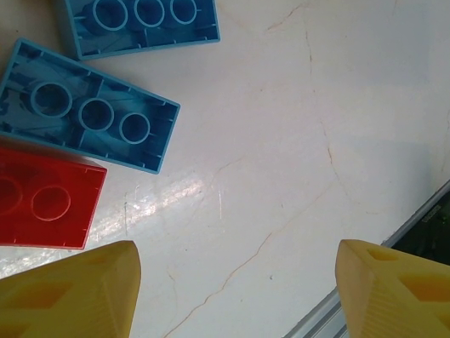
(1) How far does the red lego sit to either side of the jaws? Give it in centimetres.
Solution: left 7.2 centimetres
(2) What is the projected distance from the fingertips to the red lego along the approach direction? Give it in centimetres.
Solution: about 2.4 centimetres
